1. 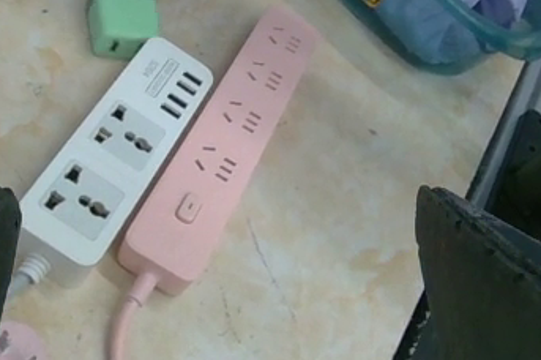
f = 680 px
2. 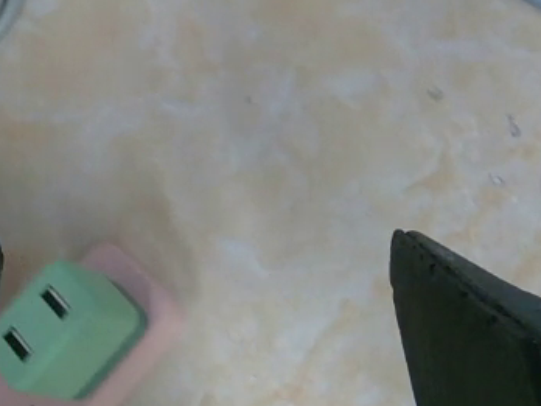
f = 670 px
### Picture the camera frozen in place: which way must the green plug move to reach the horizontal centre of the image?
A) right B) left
A

